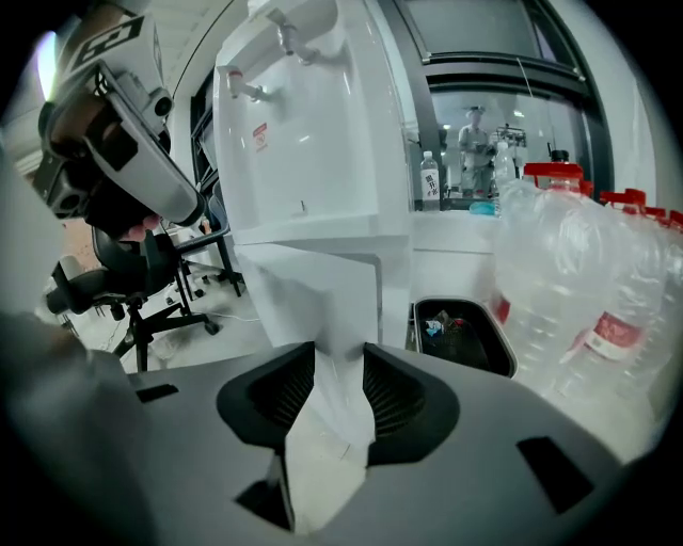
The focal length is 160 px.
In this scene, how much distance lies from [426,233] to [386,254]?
31.2 centimetres

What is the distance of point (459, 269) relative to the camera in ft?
1.343

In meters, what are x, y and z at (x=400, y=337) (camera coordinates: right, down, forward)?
(0.094, 0.107, 0.228)

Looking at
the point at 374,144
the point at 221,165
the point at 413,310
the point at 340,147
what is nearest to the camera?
the point at 374,144

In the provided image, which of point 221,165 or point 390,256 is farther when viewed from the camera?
point 221,165

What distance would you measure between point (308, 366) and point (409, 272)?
0.499ft

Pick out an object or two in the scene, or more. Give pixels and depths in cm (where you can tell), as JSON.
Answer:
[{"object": "black bin", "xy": [458, 331], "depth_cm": 32.6}, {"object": "water dispenser", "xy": [311, 140]}]

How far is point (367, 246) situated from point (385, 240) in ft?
0.077

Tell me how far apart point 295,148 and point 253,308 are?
2.620 ft

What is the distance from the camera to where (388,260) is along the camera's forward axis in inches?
7.62

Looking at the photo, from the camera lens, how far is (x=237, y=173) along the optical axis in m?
0.225

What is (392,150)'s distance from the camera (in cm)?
11.7

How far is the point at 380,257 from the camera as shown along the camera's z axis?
0.646 feet

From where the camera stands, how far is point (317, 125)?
6.07 inches

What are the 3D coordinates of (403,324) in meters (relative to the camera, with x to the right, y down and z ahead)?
(0.093, 0.083, 0.219)

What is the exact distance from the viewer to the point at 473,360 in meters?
0.247

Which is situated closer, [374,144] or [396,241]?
[374,144]

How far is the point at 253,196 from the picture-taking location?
0.786 feet
